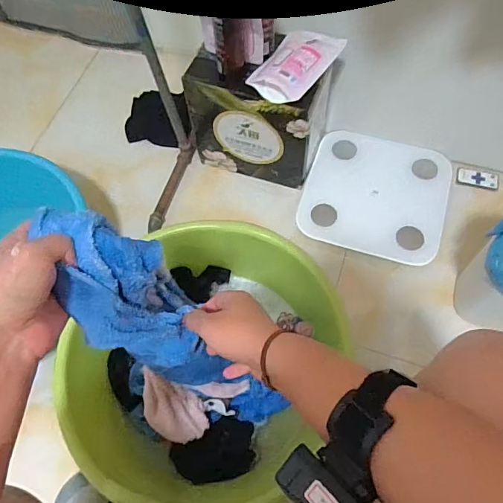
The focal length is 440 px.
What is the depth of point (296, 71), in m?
0.774
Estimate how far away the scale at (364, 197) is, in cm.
95.3
